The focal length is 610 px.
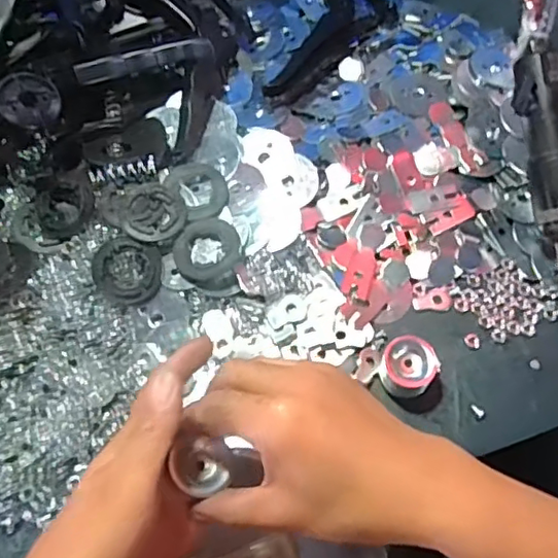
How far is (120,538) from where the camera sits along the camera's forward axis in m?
0.266

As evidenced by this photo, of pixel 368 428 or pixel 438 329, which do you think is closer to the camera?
pixel 368 428

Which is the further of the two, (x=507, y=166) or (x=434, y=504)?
(x=507, y=166)

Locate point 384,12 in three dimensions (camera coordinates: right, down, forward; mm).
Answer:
(101, -255, 565)

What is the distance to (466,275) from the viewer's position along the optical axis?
17.96 inches

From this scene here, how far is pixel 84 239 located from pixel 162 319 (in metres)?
0.083

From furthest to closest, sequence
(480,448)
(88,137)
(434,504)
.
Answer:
1. (88,137)
2. (480,448)
3. (434,504)

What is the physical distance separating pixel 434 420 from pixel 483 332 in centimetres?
7.5

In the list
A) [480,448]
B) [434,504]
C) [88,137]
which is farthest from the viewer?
[88,137]

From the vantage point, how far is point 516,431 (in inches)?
16.14

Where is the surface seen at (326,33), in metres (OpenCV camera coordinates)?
(0.043, -0.221, 0.536)

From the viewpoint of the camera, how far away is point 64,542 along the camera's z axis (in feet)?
0.880

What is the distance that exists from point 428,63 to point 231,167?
8.13 inches

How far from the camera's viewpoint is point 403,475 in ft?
0.956

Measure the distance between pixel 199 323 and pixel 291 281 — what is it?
2.85 inches

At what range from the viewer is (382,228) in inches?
18.29

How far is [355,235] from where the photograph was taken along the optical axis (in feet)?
1.517

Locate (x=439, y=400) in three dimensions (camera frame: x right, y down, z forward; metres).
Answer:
(0.111, 0.084, 0.422)

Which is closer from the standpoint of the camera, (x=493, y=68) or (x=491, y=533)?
(x=491, y=533)

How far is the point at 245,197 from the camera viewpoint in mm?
460

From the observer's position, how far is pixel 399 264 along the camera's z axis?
17.96 inches

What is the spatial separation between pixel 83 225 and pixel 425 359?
0.857 feet

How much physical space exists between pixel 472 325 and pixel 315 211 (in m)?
0.145
